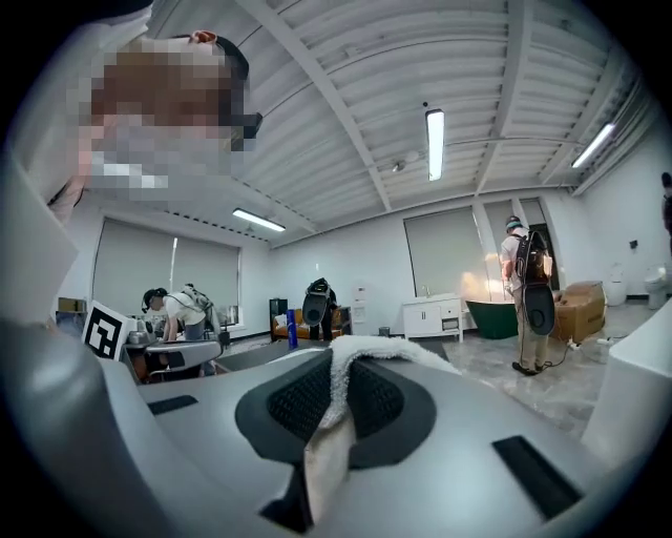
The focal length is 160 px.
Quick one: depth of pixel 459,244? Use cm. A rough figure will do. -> It's roughly 291 cm from the lens.
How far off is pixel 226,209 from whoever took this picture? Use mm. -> Looks like 2946 mm.
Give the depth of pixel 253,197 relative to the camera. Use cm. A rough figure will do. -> Depth: 253 cm.
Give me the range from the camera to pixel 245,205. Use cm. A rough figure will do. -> Close to 296 cm.
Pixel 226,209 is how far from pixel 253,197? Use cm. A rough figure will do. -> Looks like 102 cm.
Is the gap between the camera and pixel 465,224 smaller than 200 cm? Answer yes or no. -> No.
